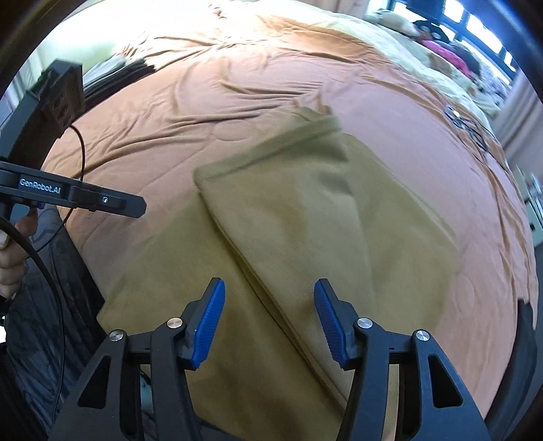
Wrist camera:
Which is further off, the spot at pixel (372,111) or the spot at pixel (162,117)? Tell me briefly.
The more distant is the spot at pixel (372,111).
i need the depth for the spot at pixel (316,326)
[mm] Roughly is fine. Tell me briefly.
It's about 120 millimeters away.
How far does the camera sit from the spot at pixel (356,71)? [mm] Roughly is fine. Tell me briefly.
About 471 millimeters from the camera.
does the camera sit more than 90 millimeters from the spot at pixel (129,176)
Yes.
What distance separates the spot at pixel (169,266) from the camera? [mm] Roughly is fine. Tell me briefly.
I'd estimate 151 millimeters.
What is the distance between the camera and the spot at pixel (119,203)? [mm] Roughly is fine. Tell me briefly.
Estimated at 141 millimeters.
How much is the distance from the spot at pixel (162,117) to the spot at pixel (356,71)? [mm] Roughly is fine. Tell me briefly.
Best guess: 549 millimeters.
How far apart, point to point, are the spot at pixel (169,266) and the spot at pixel (316,326)? [mm] Roughly is fine. Tell me briefly.
Roughly 112 millimeters in a straight line.
